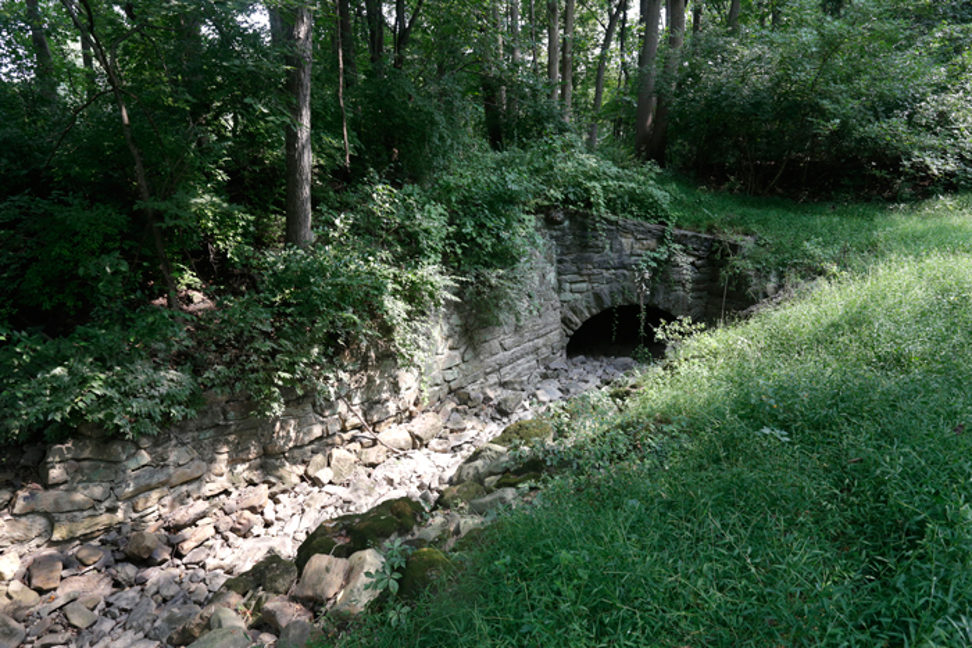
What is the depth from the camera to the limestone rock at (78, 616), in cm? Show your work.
Opposite edges: (65, 605), (92, 625)
True size across the view ≈ 22.4 cm
Size in the image = √((92 - 65)² + (625 - 605)²) = 34 px
Focal length ≈ 480 px
Distance = focal length · true size / size in the image = 480 · 22.4 / 34 = 316.2 cm
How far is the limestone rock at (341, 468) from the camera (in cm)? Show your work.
Opposite edges: (340, 448), (340, 483)
True size across the view ≈ 37.6 cm
Size in the image = 483 - 448 = 35 px
Distance = focal length · true size / size in the image = 480 · 37.6 / 35 = 515.7 cm
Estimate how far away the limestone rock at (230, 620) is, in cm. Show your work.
Opposite edges: (209, 619), (244, 620)
True size across the view ≈ 21.5 cm
Size in the image = √((244 - 209)² + (620 - 619)²) = 35 px
Distance = focal length · true size / size in the image = 480 · 21.5 / 35 = 294.9 cm
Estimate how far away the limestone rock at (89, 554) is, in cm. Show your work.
Opposite edges: (75, 554), (103, 554)
True size across the view ≈ 20.6 cm
Size in the image = 103 - 75 = 28 px
Distance = focal length · true size / size in the image = 480 · 20.6 / 28 = 353.1 cm
